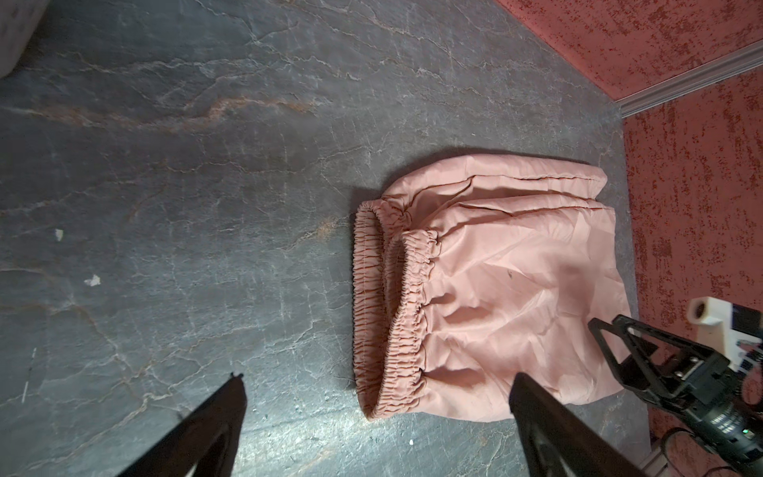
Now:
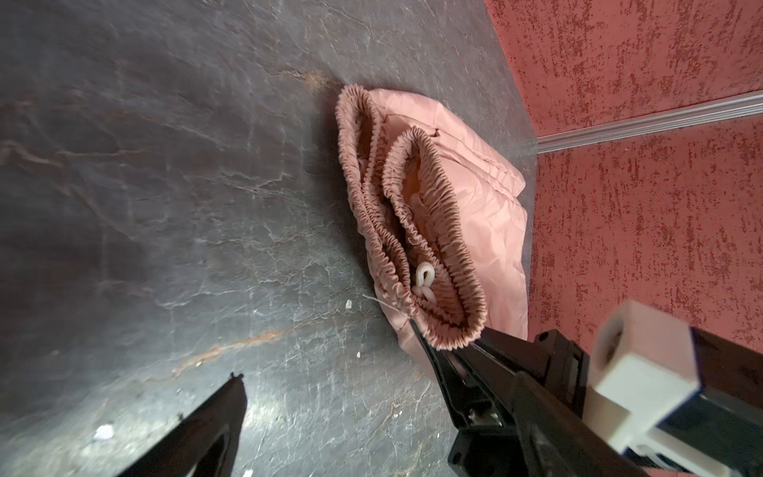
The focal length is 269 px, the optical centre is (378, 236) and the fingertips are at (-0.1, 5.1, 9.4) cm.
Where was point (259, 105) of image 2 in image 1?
[284, 279]
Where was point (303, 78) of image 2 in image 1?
[315, 234]
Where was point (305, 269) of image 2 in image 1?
[345, 389]
